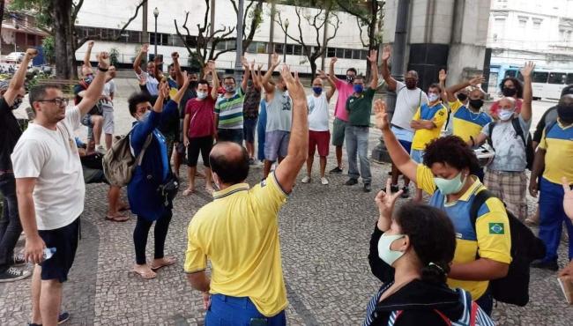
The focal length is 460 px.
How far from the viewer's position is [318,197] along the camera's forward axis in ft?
22.7

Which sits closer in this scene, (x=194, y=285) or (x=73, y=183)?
(x=194, y=285)

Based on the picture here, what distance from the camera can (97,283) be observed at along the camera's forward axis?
4082mm

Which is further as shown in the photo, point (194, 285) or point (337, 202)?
point (337, 202)

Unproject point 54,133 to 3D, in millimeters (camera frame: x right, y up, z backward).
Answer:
(-1536, 195, -3059)

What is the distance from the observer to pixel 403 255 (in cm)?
175

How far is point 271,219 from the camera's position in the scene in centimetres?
221

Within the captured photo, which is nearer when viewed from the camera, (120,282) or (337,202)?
(120,282)

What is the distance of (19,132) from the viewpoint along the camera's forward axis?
4.09 meters

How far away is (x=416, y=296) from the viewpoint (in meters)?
1.57

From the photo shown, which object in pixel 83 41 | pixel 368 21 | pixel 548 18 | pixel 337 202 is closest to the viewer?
pixel 337 202

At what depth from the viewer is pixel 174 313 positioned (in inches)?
143

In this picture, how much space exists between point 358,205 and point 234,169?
15.0ft

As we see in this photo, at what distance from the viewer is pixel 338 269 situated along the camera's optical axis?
14.8ft

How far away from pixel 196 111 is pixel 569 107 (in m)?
4.71

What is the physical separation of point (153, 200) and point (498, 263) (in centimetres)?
289

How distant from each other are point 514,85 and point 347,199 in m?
2.69

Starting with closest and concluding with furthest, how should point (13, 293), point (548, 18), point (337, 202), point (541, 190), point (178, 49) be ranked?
point (13, 293)
point (541, 190)
point (337, 202)
point (178, 49)
point (548, 18)

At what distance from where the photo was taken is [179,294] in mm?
3932

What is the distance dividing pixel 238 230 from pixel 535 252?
5.26 ft

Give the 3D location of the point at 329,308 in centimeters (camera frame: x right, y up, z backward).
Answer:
(35, -119, -377)

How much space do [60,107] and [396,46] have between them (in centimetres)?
663

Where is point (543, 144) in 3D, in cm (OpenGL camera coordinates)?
(269, 19, -484)
